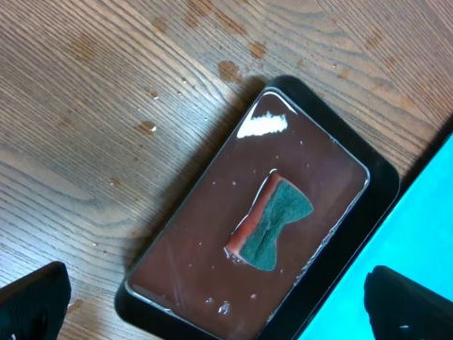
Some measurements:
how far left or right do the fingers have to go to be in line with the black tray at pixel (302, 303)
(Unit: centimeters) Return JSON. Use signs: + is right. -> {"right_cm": 9.4}
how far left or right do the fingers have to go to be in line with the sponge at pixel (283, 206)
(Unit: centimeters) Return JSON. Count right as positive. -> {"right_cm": 6.6}
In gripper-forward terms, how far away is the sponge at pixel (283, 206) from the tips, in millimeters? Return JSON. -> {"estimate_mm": 190}
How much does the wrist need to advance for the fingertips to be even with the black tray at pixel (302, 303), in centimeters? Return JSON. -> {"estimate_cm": 17.1}
